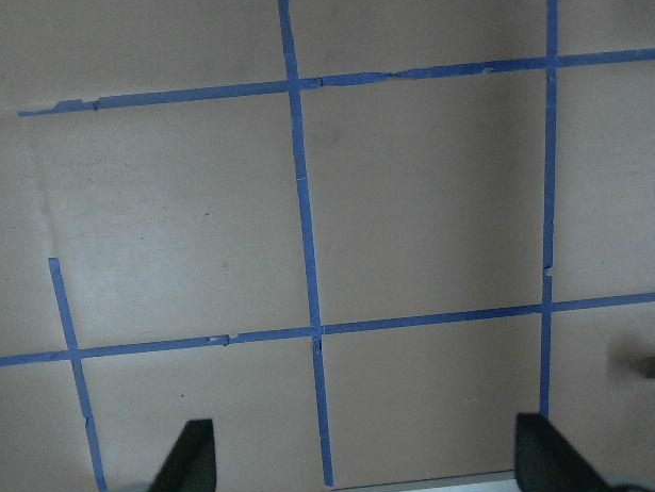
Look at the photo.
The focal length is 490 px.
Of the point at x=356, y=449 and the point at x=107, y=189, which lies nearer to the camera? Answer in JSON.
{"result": "point at x=107, y=189"}

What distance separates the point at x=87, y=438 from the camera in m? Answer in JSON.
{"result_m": 0.522}

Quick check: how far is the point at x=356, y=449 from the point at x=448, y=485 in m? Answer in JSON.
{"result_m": 0.113}

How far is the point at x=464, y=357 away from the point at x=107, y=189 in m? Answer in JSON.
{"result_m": 0.393}

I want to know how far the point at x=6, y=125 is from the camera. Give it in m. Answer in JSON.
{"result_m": 0.443}

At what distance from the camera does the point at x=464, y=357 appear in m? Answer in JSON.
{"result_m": 0.517}

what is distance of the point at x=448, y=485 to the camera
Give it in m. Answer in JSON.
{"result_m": 0.548}

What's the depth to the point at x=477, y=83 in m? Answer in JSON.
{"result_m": 0.452}

